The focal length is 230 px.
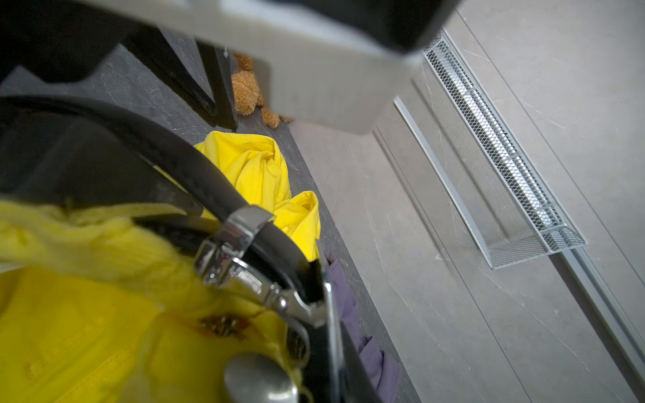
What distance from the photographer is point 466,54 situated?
496 millimetres

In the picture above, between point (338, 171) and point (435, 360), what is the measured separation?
525mm

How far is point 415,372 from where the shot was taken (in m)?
0.60

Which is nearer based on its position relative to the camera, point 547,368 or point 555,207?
point 555,207

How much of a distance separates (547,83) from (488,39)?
14.1cm

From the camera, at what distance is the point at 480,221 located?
51.3 cm

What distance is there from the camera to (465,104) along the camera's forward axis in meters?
0.48

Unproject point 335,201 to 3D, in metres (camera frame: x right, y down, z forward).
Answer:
(0.073, -0.001, 0.669)

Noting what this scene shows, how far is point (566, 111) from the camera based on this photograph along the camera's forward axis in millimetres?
433

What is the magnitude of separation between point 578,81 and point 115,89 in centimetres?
78.8

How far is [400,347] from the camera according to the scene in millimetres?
611

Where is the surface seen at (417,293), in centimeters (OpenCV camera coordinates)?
(27.6, 22.2, 58.6)

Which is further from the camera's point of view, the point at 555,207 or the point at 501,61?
the point at 501,61

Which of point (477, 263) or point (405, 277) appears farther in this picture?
point (405, 277)

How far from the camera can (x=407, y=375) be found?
59.8cm

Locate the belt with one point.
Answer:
(188, 167)

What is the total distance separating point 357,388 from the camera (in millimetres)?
62

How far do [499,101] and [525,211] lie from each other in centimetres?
22.0
